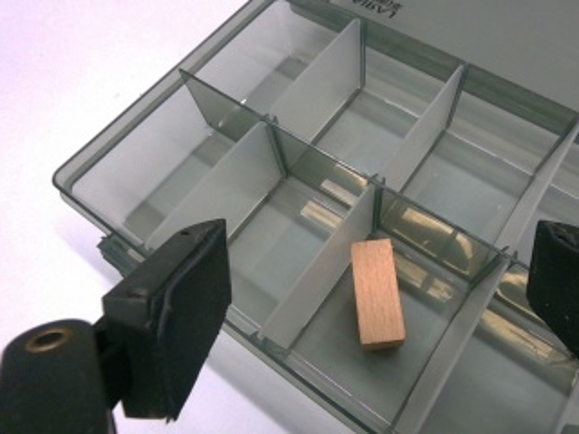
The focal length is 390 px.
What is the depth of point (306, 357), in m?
0.15
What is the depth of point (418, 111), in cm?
19.2
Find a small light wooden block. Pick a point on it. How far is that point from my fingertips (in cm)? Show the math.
Where the fingertips would meet: pixel (376, 239), depth: about 11.2 cm
Small light wooden block: pixel (375, 286), depth: about 13.2 cm
Ahead = object depth - fingertip depth = 13.2 - 11.2 = 2.0 cm
Right of the fingertips: about 0.1 cm
Down from the fingertips: about 1.7 cm
Total distance = sqrt(ahead^2 + right^2 + down^2) = sqrt(2.0^2 + 0.1^2 + 1.7^2) = 2.6 cm
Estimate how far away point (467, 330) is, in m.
0.11
